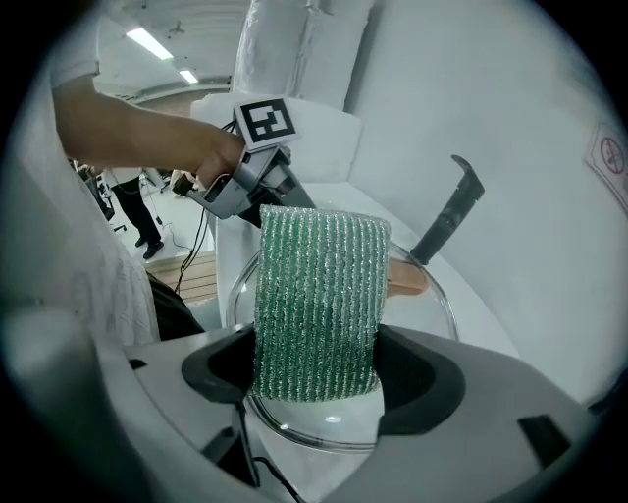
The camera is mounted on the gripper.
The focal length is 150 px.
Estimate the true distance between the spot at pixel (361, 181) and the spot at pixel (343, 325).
Approx. 52.7 cm.
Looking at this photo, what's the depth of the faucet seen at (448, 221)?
Approx. 19.5 cm.
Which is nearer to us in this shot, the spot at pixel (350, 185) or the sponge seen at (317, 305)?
The sponge seen at (317, 305).
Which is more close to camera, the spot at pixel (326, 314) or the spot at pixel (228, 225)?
The spot at pixel (326, 314).
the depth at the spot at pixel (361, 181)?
Approx. 48.7 cm.
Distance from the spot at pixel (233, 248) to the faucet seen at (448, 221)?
Approx. 34.8 cm.
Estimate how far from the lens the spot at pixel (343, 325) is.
Approx. 7.3 cm.
